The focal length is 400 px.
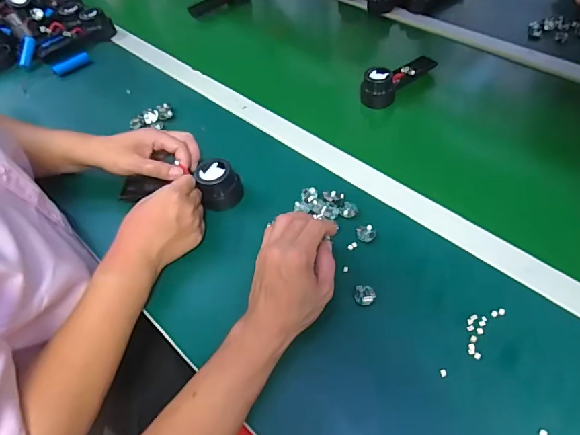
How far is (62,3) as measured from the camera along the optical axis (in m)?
0.960

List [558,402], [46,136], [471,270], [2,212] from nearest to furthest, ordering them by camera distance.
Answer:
[558,402] → [2,212] → [471,270] → [46,136]

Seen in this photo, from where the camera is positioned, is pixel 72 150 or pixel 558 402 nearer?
pixel 558 402

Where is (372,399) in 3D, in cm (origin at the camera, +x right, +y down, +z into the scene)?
(8.1, 17.4, 38.3)

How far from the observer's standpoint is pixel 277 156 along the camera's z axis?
1.989 ft

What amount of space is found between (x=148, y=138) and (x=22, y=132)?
0.152 m

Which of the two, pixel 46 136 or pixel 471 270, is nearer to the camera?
pixel 471 270

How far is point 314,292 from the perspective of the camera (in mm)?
401

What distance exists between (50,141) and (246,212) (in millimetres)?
272

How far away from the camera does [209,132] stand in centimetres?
65.9

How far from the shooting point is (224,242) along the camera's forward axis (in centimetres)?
53.8

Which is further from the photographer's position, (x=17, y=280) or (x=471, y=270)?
(x=471, y=270)

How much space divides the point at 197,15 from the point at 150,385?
2.504ft

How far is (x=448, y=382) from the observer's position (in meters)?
0.382

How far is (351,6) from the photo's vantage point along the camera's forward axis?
88.9 centimetres

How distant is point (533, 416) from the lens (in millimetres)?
352

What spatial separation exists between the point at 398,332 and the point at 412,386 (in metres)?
0.055

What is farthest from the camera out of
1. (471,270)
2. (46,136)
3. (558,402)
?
(46,136)

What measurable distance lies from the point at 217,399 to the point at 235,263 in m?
0.187

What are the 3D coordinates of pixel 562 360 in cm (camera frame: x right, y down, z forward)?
(27.2, 14.3, 37.3)

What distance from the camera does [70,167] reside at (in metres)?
0.585

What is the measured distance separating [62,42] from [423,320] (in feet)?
2.906

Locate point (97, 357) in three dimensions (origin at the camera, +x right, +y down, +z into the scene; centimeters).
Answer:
(-17.9, 13.2, 41.0)
